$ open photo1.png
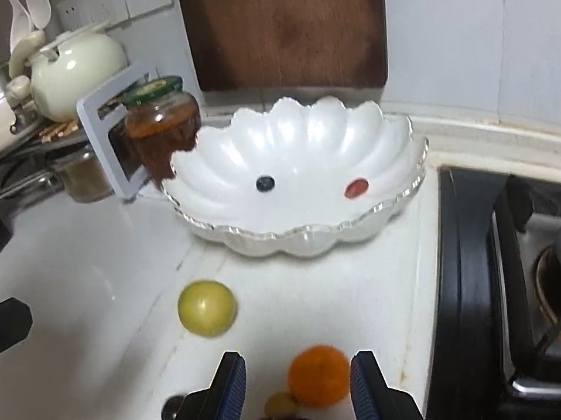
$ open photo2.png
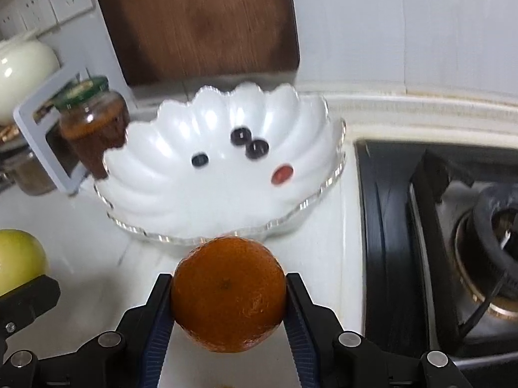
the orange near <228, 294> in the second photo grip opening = 4.2 centimetres.
